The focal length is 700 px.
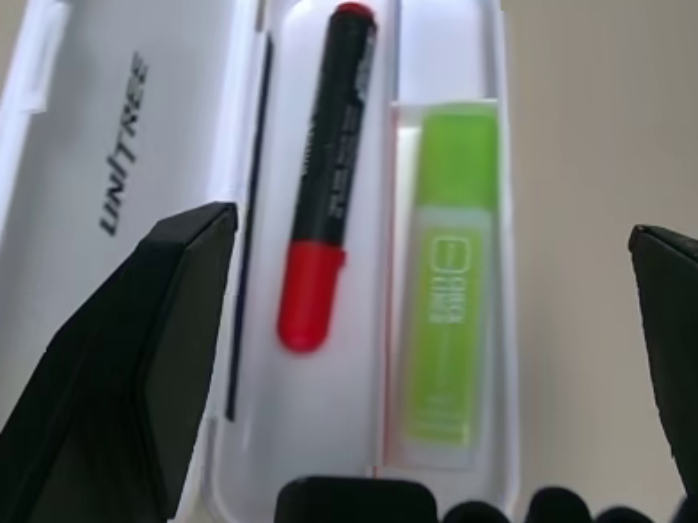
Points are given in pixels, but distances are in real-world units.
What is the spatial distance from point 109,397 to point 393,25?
0.661 ft

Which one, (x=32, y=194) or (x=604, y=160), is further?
(x=604, y=160)

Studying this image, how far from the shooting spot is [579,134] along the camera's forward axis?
9.03 inches

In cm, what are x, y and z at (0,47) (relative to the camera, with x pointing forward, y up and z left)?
(28.2, 8.7, 14.0)

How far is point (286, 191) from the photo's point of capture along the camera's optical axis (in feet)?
0.773

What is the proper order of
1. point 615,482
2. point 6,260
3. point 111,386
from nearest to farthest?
1. point 111,386
2. point 6,260
3. point 615,482

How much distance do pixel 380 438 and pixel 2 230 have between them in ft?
0.380

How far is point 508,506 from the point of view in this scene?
0.195 meters

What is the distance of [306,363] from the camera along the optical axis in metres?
0.218

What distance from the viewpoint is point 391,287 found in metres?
0.222

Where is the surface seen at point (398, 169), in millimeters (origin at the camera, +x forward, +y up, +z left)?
(233, 31, -17)

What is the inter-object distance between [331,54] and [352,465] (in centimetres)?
13.6

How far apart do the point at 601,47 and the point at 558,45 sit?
15mm

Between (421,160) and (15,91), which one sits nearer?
(15,91)

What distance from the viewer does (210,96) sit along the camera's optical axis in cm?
23.0

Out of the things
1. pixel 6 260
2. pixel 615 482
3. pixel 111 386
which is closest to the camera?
pixel 111 386

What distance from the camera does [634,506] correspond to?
7.61 inches

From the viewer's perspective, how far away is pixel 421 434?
0.202m

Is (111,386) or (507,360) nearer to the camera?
(111,386)

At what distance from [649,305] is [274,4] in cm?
19.2

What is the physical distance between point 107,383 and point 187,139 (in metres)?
0.150

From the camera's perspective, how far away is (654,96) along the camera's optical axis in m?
0.228

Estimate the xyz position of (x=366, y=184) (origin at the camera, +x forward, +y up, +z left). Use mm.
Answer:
(233, 26, -6)
